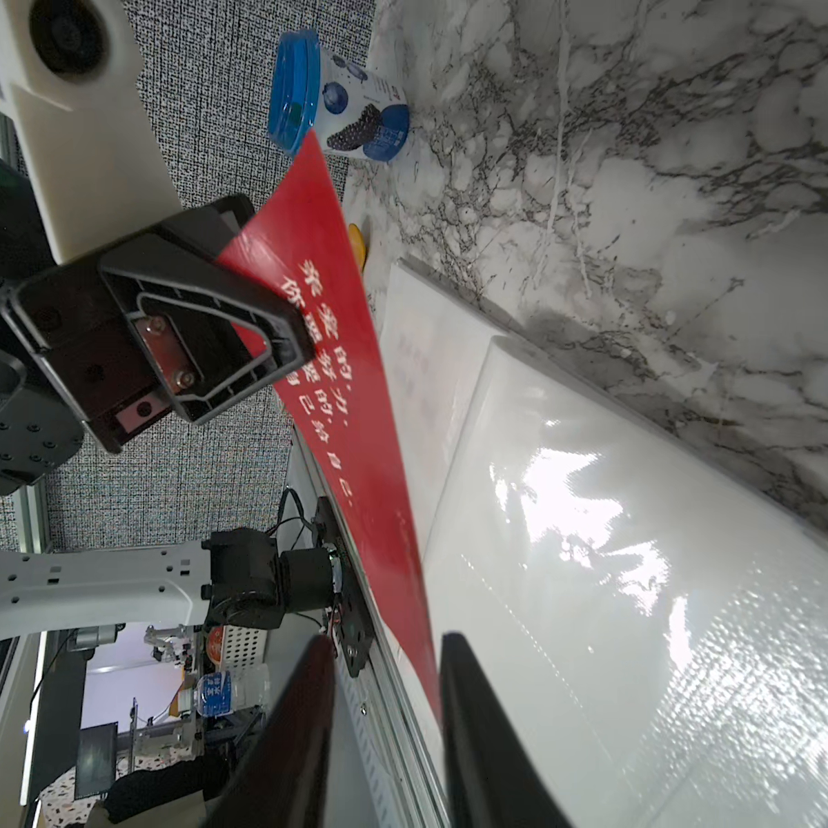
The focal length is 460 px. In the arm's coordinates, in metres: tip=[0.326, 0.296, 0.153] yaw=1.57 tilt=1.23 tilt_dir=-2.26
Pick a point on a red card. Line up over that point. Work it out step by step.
Red card: at (291, 251)
Spot straight below the gripper: (757, 606)
Gap right in the image ≈ -0.004 m
Gap up in the image ≈ 0.083 m
Image right, in the arm's axes = (cos(yaw), sin(yaw)) = (cos(1.57), sin(1.57)) = (0.001, 1.000)
Image up, in the arm's axes = (-sin(yaw), cos(yaw)) = (-1.000, 0.001)
Move = gap right × image right + gap up × image up = -0.004 × (0.001, 1.000) + 0.083 × (-1.000, 0.001) = (-0.083, -0.004) m
New position = tip + move = (0.326, 0.296) + (-0.083, -0.004) = (0.243, 0.292) m
Distance to move = √((-0.083)² + (-0.004)²) = 0.083 m
Already lined up (within 0.02 m)? 0.083 ≥ 0.02, so no
